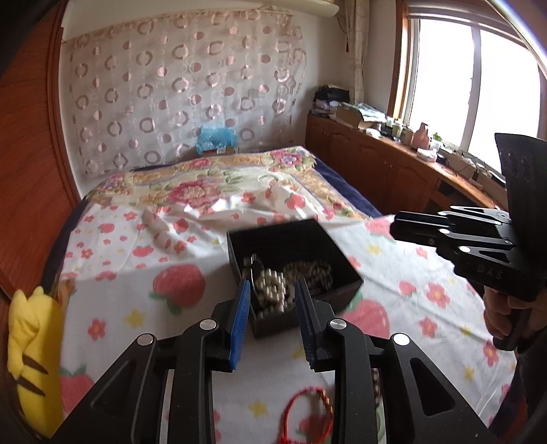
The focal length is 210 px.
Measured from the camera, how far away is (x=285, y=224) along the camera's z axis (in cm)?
28.5

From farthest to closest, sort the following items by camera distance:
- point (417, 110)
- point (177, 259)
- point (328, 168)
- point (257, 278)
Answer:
point (417, 110) > point (328, 168) > point (177, 259) > point (257, 278)

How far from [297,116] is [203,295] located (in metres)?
2.17

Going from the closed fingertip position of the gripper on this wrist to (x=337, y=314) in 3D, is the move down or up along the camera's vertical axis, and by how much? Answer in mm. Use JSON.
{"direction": "down", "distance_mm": 68}

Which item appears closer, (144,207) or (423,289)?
(423,289)

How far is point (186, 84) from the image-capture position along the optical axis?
1367 millimetres

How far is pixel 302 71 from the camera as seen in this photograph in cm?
163.4

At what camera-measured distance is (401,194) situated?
4.120 feet

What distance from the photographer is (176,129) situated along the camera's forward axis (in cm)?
159.8

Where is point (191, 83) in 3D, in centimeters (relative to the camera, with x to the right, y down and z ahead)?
(-70.2, -129.1, 138.3)

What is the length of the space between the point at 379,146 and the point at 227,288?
5.024 ft

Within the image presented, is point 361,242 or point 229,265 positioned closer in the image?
point 229,265

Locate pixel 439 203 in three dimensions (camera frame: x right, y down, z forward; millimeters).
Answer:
(1028, -180, 988)

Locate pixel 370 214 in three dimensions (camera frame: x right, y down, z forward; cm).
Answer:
(46.4, -8.4, 92.9)

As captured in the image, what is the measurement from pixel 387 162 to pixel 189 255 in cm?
141.1

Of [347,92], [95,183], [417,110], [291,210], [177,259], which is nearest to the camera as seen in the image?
[177,259]

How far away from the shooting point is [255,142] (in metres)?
1.96

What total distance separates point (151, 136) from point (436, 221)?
2031mm

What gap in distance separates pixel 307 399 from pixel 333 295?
4.51 inches

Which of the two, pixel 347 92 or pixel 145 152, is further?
pixel 347 92

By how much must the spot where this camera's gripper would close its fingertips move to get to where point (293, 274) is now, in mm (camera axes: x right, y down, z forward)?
(26, 20, 136)

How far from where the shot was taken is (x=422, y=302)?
250mm

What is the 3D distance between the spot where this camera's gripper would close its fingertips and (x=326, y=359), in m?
0.07

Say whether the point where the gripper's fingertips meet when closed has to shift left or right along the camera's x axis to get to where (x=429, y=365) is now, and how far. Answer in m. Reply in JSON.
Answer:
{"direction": "right", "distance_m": 0.055}

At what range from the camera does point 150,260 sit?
587mm

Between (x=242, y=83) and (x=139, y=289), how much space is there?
1948 mm

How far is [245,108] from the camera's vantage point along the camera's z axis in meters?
1.73
